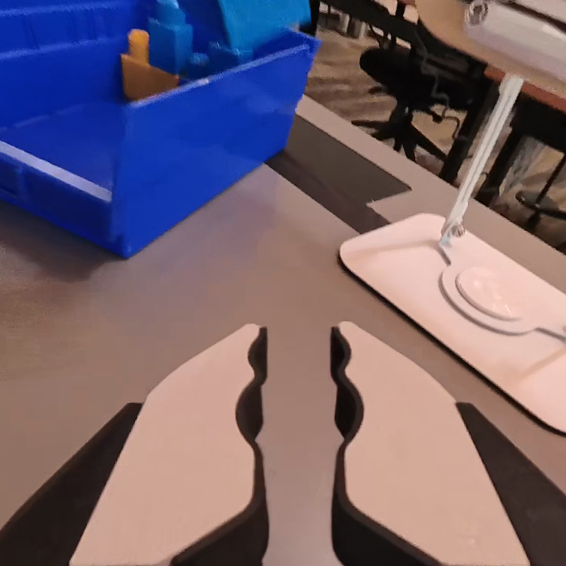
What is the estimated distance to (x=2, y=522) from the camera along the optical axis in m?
0.162

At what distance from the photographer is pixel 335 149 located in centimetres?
54.1

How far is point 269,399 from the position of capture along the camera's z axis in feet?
0.774

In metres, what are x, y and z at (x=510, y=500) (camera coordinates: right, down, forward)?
(0.038, 0.037, 0.066)

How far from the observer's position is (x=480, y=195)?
1.923 m

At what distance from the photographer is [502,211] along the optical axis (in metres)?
2.355

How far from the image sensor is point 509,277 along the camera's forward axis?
15.08 inches

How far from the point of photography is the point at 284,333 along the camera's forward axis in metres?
0.281

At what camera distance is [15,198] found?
11.72 inches

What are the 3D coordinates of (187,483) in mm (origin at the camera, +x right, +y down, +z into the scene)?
(-17, 36, 71)

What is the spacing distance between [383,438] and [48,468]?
16.9 cm

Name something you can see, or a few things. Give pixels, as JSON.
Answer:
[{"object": "blue bin", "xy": [64, 156]}]

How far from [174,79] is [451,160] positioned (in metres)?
1.770
